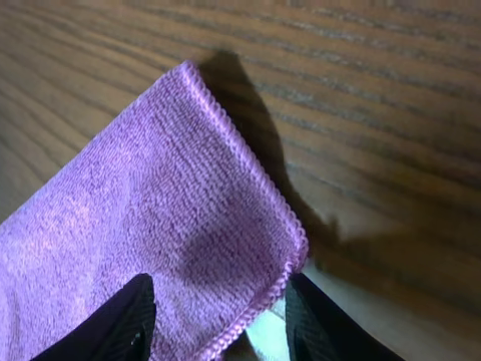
Operator: Checking alignment with the purple cloth located at 162,206: does the arm go left or right? Tell me briefly.
Robot: Left, judging by the image.
Operator: Camera distance of the purple cloth located at 162,206? Tell me briefly.
Robot: It's about 11.8 centimetres away.
Operator: Say whether I should move up or down, in my camera's view, to point at the purple cloth located at 162,206. Tell me briefly.
Robot: Up, as the camera sees it.
